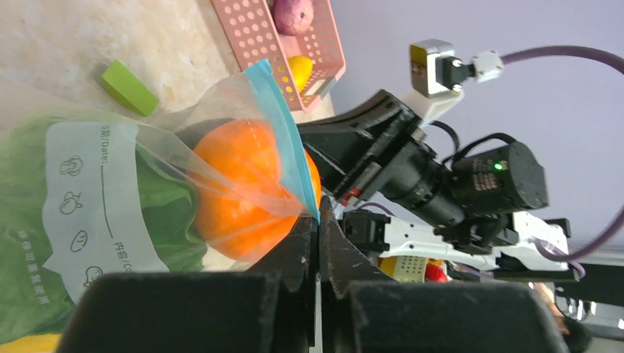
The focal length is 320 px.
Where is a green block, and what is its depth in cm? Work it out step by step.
Position in the image: (122, 84)
Endpoints: (117, 102), (138, 81)
Size in pixels = sqrt((138 - 117)**2 + (102 - 81)**2) = 30 px
Actual size ~ 2.9 cm
Depth = focal length * actual size / size in pixels = 320 * 2.9 / 30 = 30.9 cm
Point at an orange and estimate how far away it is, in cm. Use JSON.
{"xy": [241, 229], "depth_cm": 16.0}
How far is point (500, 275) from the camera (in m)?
0.517
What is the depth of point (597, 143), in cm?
63.1
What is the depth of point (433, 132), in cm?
75.4
